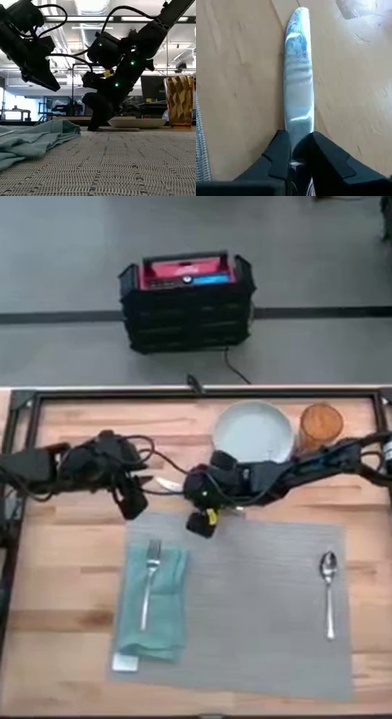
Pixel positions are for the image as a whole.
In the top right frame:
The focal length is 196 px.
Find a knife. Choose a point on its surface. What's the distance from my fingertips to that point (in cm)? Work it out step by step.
Where the fingertips would meet: pixel (305, 142), depth ≈ 10.9 cm
Knife: pixel (297, 78), depth ≈ 10.0 cm
Ahead = object depth - fingertip depth = 10.0 - 10.9 = -0.9 cm
Right of the fingertips ≈ -0.5 cm
Down from the fingertips ≈ -3.4 cm
Total distance = √(ahead² + right² + down²) = √((-0.9)² + (-0.5)² + (-3.4)²) = 3.6 cm
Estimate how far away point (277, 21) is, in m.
0.11
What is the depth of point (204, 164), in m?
0.09
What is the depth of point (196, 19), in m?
0.10
